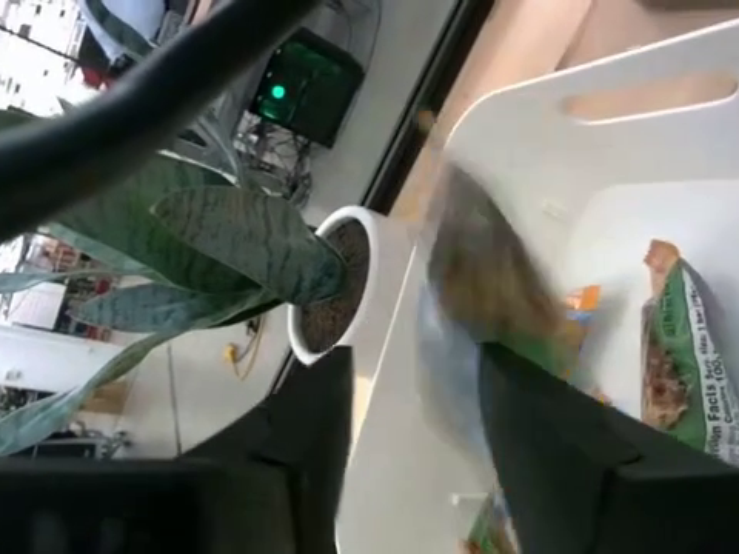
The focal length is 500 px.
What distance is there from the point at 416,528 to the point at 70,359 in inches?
209.21

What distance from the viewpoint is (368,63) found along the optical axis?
109.91 inches

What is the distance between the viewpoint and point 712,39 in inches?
5.06

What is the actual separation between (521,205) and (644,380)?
93 mm

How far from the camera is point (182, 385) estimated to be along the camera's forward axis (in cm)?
419.6

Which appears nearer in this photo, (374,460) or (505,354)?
(505,354)

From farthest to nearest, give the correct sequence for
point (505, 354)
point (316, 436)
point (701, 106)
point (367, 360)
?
point (367, 360)
point (701, 106)
point (505, 354)
point (316, 436)

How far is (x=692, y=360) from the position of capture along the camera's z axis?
5.98 inches

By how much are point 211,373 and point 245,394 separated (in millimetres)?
736

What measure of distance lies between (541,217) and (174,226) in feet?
0.525

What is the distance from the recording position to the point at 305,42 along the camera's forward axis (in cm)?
269.8

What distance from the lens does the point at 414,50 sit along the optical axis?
2389 mm

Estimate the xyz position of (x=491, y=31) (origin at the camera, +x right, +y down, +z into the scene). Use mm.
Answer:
(85, -170, 345)

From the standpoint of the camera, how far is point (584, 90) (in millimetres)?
170

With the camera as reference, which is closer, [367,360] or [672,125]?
[672,125]

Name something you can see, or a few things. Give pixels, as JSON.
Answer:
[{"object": "blurred granola bar", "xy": [485, 285]}]

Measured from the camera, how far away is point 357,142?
265.2cm

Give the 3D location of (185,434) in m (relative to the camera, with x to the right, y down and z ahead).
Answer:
(-1.421, 1.219, 3.829)
